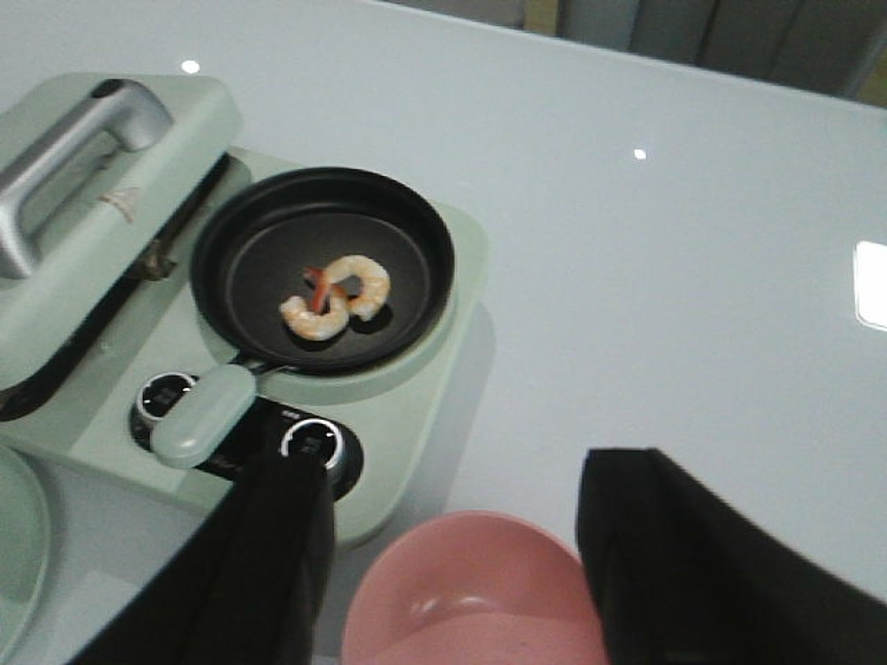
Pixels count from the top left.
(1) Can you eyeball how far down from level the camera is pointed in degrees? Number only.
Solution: 55
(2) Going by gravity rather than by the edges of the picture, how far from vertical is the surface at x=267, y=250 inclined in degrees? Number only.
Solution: 89
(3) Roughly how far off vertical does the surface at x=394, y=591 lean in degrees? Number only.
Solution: 28
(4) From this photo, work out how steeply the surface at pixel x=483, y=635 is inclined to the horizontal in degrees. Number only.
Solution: 1
